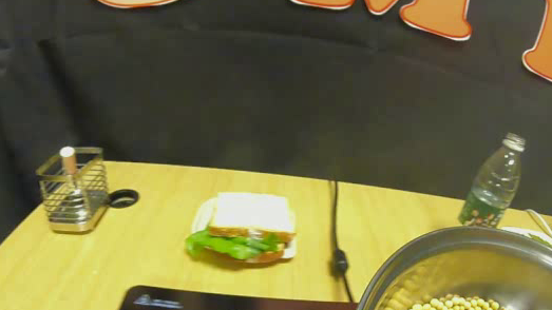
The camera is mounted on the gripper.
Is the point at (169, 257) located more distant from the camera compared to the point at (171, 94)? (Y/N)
N
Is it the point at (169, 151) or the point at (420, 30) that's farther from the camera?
the point at (169, 151)
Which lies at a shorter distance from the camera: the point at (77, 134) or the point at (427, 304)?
the point at (427, 304)
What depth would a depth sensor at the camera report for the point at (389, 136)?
roughly 62.8 cm
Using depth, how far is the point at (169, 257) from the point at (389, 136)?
roughly 47.4 cm
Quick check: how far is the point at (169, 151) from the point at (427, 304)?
roughly 58.5 cm
